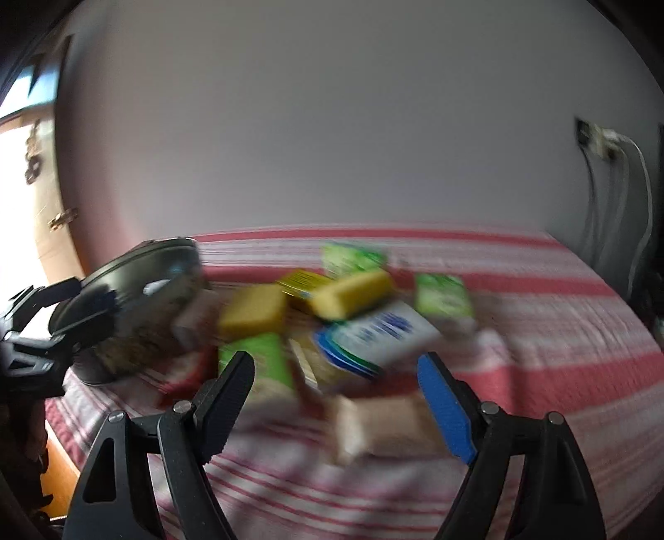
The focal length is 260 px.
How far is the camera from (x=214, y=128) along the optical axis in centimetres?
46.2

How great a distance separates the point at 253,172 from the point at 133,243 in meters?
0.552

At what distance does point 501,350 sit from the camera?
0.191 metres

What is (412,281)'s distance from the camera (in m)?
0.324

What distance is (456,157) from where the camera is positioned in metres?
0.430

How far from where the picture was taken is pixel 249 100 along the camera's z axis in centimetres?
42.2

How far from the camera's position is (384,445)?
0.125 metres

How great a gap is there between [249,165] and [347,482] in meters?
0.584

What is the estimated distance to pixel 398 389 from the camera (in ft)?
0.603

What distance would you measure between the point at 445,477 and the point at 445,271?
0.952ft

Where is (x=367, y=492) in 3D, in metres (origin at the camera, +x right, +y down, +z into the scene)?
(0.019, 0.121, 0.114)

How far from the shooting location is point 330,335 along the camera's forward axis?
0.209m

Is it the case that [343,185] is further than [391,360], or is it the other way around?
[343,185]

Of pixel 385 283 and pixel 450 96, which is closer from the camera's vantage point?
pixel 385 283

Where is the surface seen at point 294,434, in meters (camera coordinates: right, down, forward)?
(-0.028, 0.101, 0.154)

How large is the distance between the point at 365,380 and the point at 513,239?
47.8 cm

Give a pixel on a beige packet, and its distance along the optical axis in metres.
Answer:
(390, 428), 0.135 metres
